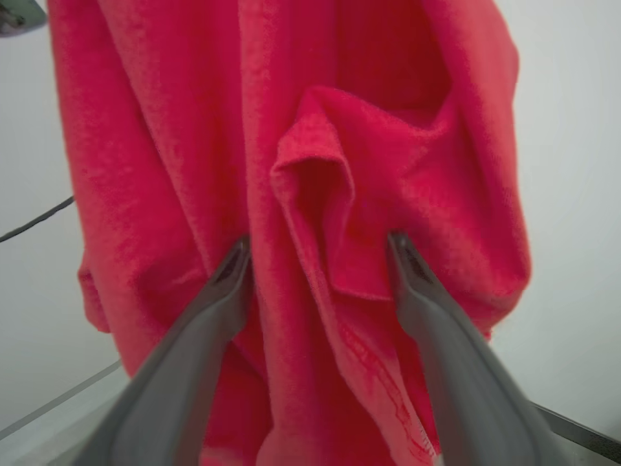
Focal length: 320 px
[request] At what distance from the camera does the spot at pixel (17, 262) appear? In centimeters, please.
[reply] About 51.2 cm from the camera.
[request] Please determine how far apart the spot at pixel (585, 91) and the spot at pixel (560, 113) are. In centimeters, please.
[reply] Approximately 3.3 cm.
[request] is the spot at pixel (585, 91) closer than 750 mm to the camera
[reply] Yes.
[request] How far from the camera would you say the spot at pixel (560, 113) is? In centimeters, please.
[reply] About 39.9 cm.
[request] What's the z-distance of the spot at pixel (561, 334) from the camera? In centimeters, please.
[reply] 48.0 cm from the camera.
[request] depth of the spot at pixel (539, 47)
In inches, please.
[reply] It's about 15.3 in away.
